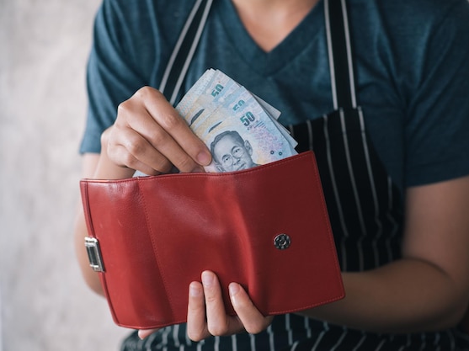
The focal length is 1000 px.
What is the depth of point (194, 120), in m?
0.637
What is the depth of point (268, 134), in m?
0.635
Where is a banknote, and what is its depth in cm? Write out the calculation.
Location: (233, 124)
Opposite edges: (188, 91), (282, 158)
Apparent size = √((282 - 188)² + (158 - 91)²) = 115 px
Physical size ≈ 7.3 cm
Depth = focal length · physical size / apparent size = 1000 · 7.3 / 115 = 63.5 cm
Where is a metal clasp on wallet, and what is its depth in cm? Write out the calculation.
Location: (94, 253)
Opposite edges: (89, 237), (99, 271)
Apparent size = √((99 - 89)² + (271 - 237)²) = 35 px
Physical size ≈ 2.3 cm
Depth = focal length · physical size / apparent size = 1000 · 2.3 / 35 = 65.7 cm
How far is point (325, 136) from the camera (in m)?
0.770
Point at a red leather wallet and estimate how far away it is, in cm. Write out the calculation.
Location: (212, 237)
Opposite edges: (86, 245), (331, 235)
Apparent size = √((331 - 86)² + (245 - 235)²) = 245 px
Physical size ≈ 15.1 cm
Depth = focal length · physical size / apparent size = 1000 · 15.1 / 245 = 61.6 cm
